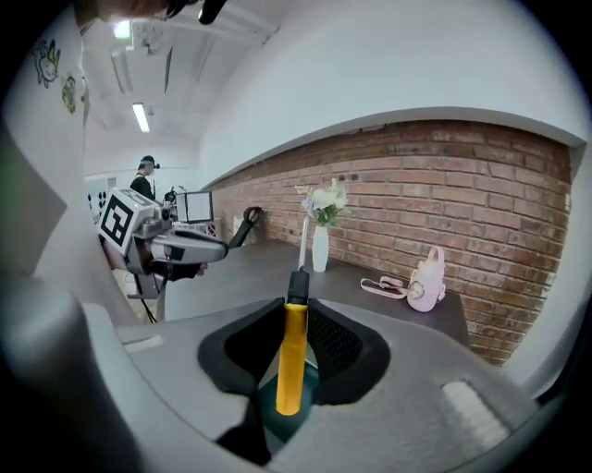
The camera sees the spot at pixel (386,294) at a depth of 436 mm.
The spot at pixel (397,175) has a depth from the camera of 489 mm.
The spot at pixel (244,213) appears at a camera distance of 1185 mm.
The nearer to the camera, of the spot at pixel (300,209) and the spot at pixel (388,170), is the spot at pixel (388,170).
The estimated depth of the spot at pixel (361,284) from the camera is 502 mm.
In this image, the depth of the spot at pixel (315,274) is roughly 600 mm.
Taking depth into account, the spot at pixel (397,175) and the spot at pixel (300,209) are 592 mm apart.
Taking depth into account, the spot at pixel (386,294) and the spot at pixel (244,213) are 1146 mm apart.
